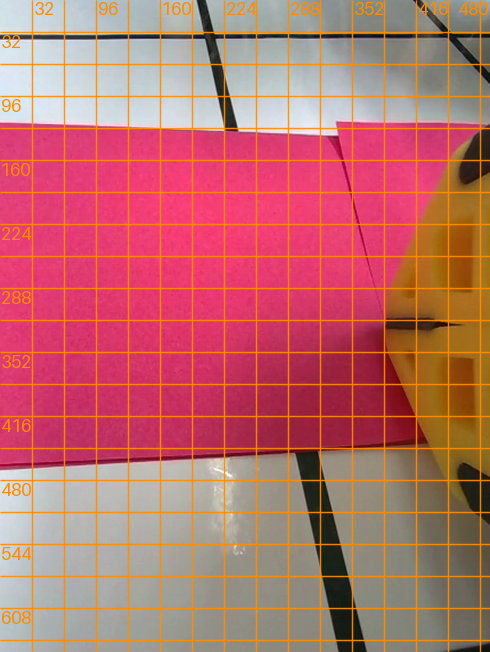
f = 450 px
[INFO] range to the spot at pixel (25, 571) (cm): 6.6
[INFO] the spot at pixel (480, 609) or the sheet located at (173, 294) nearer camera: spot at pixel (480, 609)
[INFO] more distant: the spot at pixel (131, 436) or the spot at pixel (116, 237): spot at pixel (116, 237)
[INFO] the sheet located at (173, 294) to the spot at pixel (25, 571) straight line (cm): 5.7
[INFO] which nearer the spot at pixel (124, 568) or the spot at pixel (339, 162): spot at pixel (124, 568)
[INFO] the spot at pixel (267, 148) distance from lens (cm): 13.2
